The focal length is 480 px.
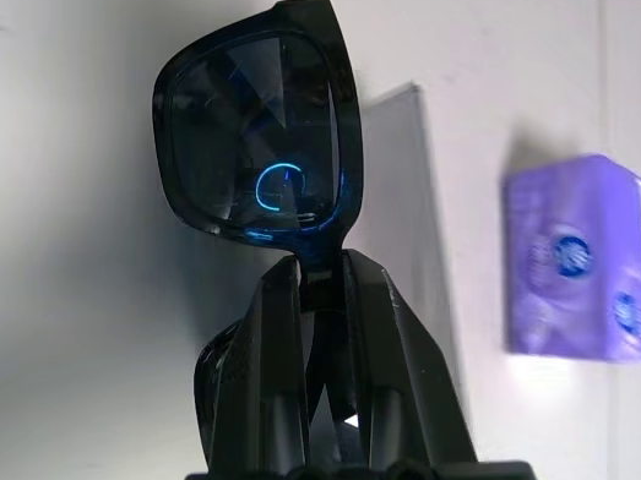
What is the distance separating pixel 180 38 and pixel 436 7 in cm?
18.9

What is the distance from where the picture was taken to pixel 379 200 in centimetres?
22.3

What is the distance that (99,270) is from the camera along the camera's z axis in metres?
0.166

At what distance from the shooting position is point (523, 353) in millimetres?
306

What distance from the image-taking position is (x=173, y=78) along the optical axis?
4.91 inches

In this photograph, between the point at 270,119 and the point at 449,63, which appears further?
the point at 449,63

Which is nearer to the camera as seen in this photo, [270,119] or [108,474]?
[270,119]

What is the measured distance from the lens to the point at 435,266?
201 mm

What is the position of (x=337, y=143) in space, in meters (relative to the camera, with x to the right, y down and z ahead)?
(0.004, -0.024, 0.124)

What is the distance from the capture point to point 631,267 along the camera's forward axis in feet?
0.939

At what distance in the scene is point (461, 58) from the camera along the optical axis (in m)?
0.325

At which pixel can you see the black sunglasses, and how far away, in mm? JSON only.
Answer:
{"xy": [250, 136], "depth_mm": 124}

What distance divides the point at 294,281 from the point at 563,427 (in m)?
0.318

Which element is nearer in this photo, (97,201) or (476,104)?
(97,201)

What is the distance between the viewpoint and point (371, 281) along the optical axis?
0.371 ft

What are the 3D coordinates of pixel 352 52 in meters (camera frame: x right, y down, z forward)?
(0.017, -0.100, 0.260)

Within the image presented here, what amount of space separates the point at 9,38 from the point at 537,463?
369 millimetres

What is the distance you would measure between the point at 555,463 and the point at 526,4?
344mm
